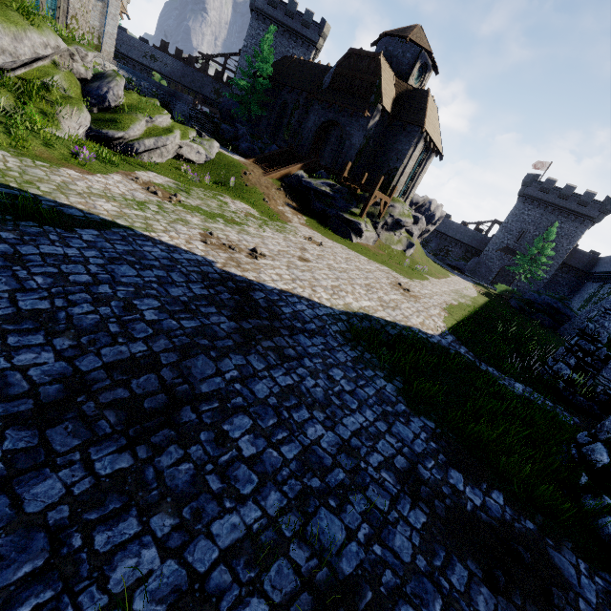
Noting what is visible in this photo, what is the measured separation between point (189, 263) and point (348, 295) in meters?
5.56

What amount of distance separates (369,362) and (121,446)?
225 inches

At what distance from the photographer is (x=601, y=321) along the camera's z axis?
39.9 ft

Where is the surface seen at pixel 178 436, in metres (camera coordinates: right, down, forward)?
(-1.57, 1.62, 3.76)

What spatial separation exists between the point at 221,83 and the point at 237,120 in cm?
2391

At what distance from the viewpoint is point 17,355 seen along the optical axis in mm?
3738

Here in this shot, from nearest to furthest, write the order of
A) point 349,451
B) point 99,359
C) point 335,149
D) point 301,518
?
point 301,518, point 99,359, point 349,451, point 335,149

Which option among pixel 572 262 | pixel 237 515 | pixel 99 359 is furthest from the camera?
pixel 572 262

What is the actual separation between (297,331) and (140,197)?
7.71m

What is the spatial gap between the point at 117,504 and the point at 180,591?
3.18 ft

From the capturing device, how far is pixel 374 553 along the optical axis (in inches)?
140

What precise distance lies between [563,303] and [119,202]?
39.4 metres

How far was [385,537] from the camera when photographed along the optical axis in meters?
3.79

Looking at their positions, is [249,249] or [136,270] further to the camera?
[249,249]

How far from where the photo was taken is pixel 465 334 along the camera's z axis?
13664 millimetres

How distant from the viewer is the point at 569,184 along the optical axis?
43.8 metres

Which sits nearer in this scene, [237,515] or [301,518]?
[237,515]

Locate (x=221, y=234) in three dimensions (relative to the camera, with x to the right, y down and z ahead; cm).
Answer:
(-294, -247, 1062)

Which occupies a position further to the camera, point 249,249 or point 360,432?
point 249,249

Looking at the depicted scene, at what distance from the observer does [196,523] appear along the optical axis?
307cm

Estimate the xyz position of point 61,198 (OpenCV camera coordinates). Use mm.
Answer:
(-6088, -2681, 7625)

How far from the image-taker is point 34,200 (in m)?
6.87

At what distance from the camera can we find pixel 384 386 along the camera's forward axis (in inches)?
277
